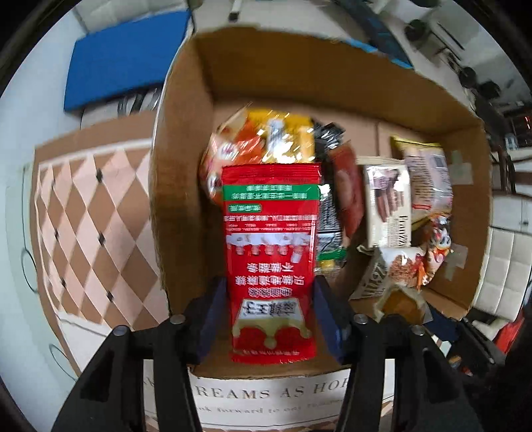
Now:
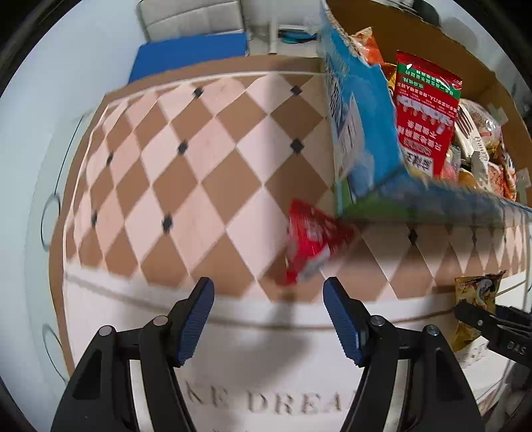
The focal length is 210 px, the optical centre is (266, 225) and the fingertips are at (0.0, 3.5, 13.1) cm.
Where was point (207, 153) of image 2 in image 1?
[118, 248]
